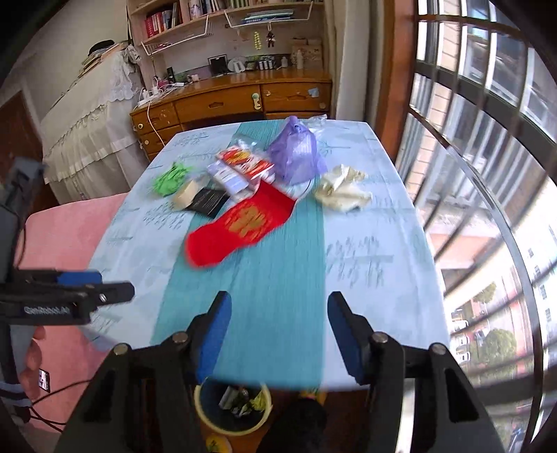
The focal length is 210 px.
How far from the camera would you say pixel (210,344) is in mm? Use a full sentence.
The range from the camera to pixel (210,344) is 78 mm.
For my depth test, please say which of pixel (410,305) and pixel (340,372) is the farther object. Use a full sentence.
Checking pixel (410,305) against pixel (340,372), the farther from the camera turns out to be pixel (410,305).
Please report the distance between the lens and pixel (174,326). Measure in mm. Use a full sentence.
Seen from the camera, pixel (174,326) lies at a depth of 247 mm.
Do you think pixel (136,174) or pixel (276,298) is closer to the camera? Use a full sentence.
Between pixel (136,174) and pixel (276,298), the one more in the foreground is pixel (276,298).
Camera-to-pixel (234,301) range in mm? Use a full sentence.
Along the camera's viewing axis, pixel (234,301) is 267 mm out.
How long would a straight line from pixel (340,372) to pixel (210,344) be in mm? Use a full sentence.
The straight-line distance between pixel (340,372) and pixel (210,344) is 192 mm.
